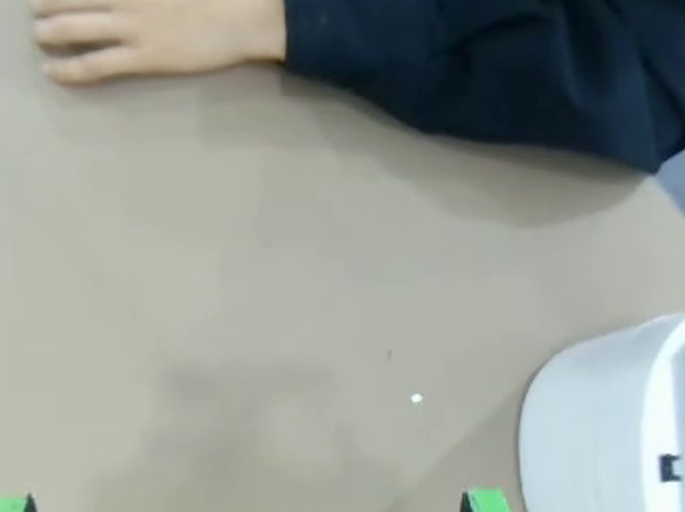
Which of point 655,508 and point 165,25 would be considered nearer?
point 655,508

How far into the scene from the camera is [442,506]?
1.236 ft

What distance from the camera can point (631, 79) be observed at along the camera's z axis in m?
0.368

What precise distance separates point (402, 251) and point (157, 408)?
158 millimetres

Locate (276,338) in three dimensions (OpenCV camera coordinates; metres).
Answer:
(-0.035, 0.043, 0.386)

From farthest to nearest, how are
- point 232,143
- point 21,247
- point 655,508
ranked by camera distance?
point 232,143 > point 21,247 > point 655,508

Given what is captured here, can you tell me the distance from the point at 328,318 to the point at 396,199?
3.09 inches

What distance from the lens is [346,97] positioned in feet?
1.389

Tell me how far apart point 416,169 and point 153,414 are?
0.657 ft

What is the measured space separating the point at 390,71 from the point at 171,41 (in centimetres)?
12.1

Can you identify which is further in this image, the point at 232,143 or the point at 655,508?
the point at 232,143

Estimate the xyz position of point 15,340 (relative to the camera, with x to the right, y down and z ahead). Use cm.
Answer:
(-17.6, 4.3, 36.6)

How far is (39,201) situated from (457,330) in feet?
0.799

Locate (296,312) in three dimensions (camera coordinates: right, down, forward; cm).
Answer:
(-2.5, 3.0, 39.0)

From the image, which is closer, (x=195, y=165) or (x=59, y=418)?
(x=59, y=418)

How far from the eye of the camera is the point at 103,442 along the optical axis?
36.0 centimetres

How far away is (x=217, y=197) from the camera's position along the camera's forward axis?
39.9 centimetres

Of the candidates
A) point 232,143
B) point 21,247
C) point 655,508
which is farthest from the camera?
point 232,143

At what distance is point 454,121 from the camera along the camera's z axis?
39.6cm

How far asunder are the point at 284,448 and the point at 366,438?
0.145 feet

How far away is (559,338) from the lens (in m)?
0.408

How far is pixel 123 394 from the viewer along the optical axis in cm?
36.8

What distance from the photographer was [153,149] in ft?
1.313
